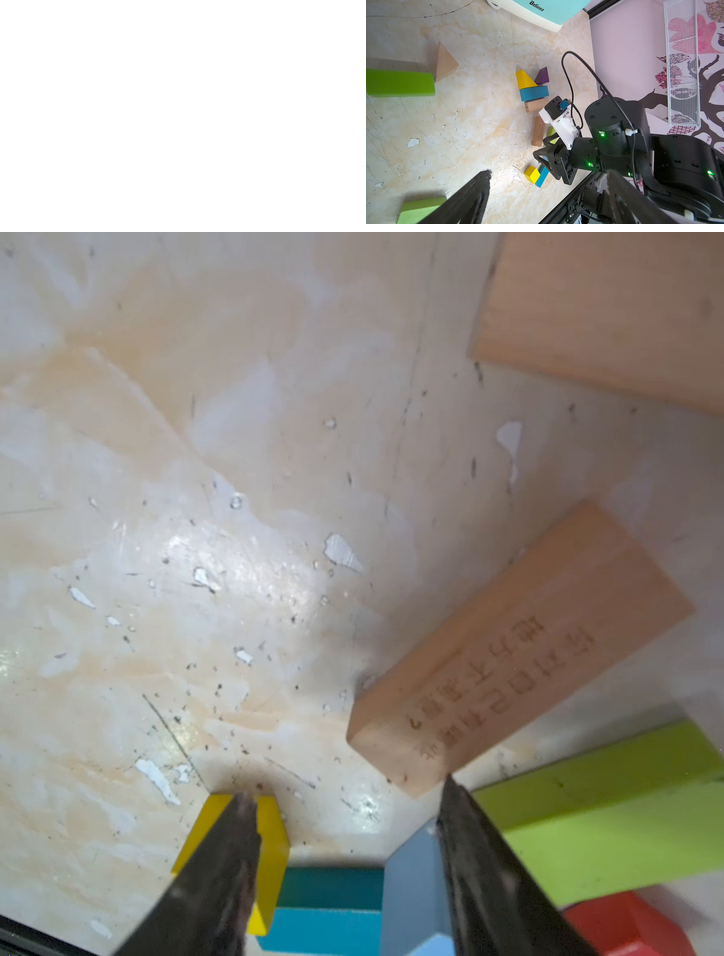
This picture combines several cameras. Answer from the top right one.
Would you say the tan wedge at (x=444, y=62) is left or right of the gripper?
left
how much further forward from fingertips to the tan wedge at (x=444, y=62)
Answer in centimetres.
14.3 centimetres
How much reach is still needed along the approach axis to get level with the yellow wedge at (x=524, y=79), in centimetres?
23.5 centimetres
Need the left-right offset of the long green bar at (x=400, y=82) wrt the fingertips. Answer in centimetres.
left 19.0 centimetres
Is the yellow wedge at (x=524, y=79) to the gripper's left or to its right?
left
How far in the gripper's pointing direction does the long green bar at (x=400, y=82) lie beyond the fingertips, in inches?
3.8 inches
